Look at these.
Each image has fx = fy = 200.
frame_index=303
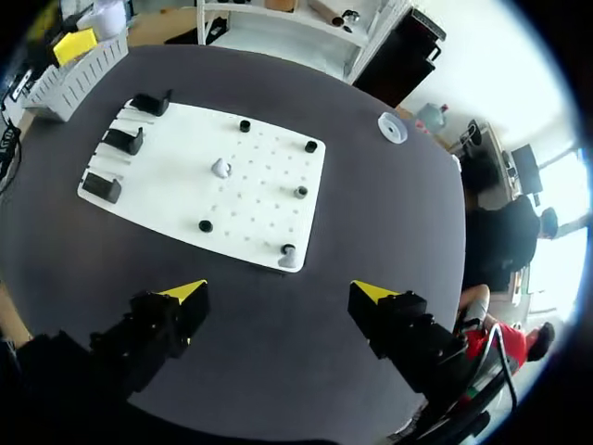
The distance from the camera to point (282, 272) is 19.1 cm.
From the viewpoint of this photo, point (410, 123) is 31.6 cm away.
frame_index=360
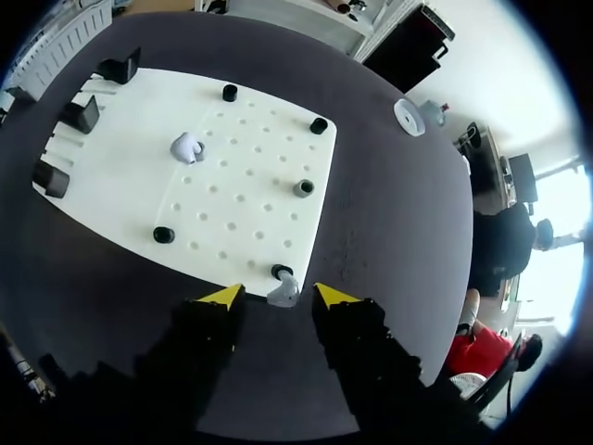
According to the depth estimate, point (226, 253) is 12.4 cm from the camera.
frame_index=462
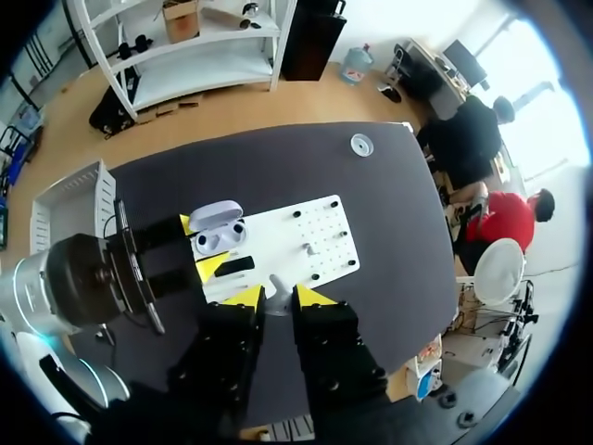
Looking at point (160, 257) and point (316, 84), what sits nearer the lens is point (160, 257).
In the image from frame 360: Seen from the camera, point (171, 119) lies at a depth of 12.3 cm.
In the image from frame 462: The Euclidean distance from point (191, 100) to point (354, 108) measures 136.1 cm.
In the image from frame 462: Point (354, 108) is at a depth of 147.5 cm.
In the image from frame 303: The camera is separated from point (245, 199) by 19.3 cm.
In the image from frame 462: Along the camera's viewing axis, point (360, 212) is 40.0 cm out.
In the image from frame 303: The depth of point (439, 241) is 26.2 cm.
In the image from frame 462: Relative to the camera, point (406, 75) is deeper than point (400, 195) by 87.3 cm.
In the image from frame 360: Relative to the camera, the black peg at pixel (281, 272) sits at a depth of 12.0 cm.
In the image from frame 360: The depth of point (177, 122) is 12.4 cm.
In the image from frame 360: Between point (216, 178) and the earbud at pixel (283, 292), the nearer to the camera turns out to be the earbud at pixel (283, 292).
